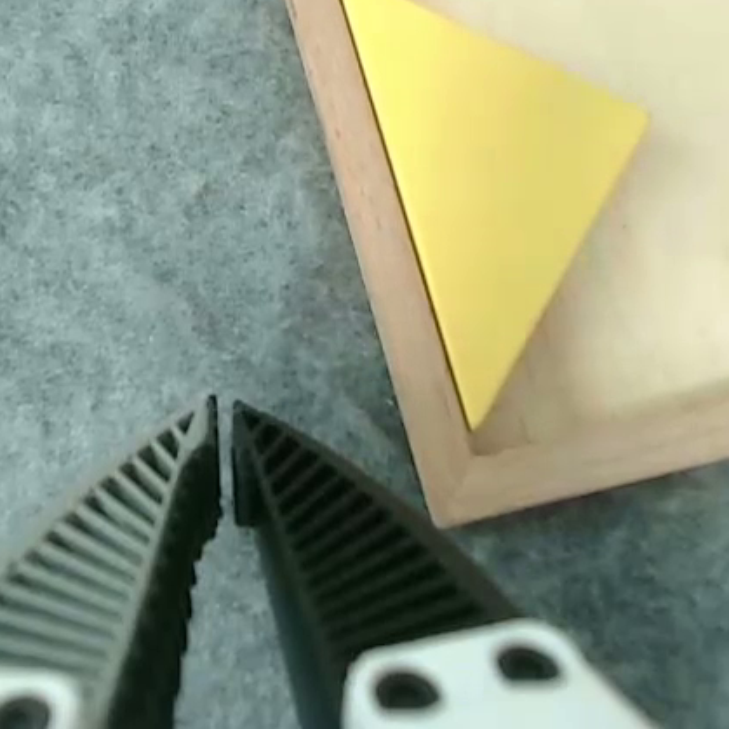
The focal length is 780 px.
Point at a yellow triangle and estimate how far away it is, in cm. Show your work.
Location: (494, 190)
Opposite edges: (401, 201), (645, 129)
Size in the image = sqrt((645 - 401)**2 + (201 - 129)**2) = 254 px
Real size ~ 4.4 cm
Distance from the camera = focal length * real size / size in the image = 780 * 4.4 / 254 = 13.5 cm
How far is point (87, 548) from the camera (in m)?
0.091
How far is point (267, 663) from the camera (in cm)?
13.0
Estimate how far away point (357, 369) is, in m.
0.139
